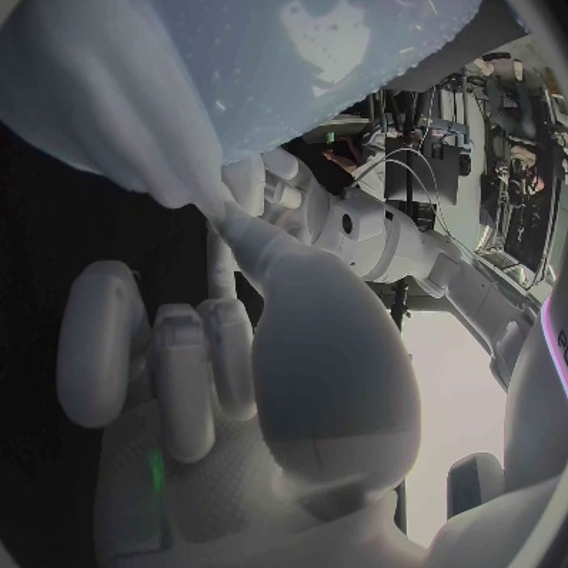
[request] Please determine how far apart the surface at <356, 137> and the surface at <199, 279> are.
[reply] 176.0 cm
[request] Find the real distance, not the image one, between the surface at <199, 287> and the surface at <403, 313>.
[reply] 90.9 cm
[request] Looking at this photo, what's the depth of the surface at <199, 287>?
[reply] 91.4 cm
[request] In terms of distance to the camera, which is greater: the surface at <356, 137> or the surface at <403, 313>?
[reply] the surface at <356, 137>
[request] From the camera, how far is the surface at <199, 279>?
[reply] 91.5 cm
